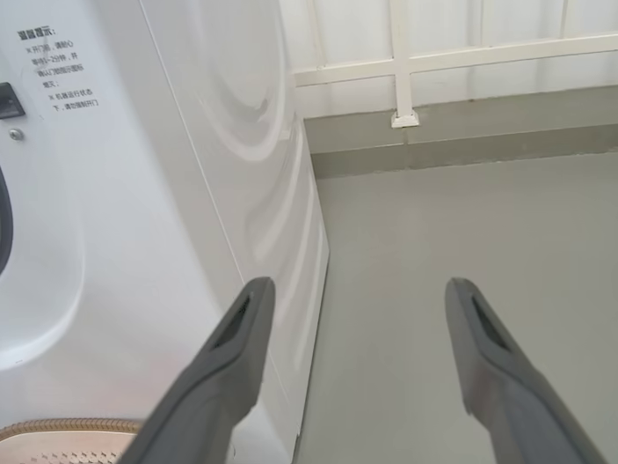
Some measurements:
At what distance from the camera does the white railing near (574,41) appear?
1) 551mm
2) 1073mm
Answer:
2) 1073mm
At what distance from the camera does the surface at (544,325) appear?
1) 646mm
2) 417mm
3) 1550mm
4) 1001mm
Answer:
1) 646mm
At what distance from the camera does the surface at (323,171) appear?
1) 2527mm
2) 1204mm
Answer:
2) 1204mm
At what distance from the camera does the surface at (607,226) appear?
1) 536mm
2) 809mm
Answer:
2) 809mm
